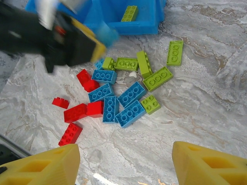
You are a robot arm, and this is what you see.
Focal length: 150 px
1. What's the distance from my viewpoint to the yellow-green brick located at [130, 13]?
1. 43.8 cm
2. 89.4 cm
1
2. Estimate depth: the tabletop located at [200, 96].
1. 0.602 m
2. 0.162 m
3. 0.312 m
3
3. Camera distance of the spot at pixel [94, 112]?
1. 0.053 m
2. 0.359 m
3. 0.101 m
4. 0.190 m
2
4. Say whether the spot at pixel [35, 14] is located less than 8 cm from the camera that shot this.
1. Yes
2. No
2
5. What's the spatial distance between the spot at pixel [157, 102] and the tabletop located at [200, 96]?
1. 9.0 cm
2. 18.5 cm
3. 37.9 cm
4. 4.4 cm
1
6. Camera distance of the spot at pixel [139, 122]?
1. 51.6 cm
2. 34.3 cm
2
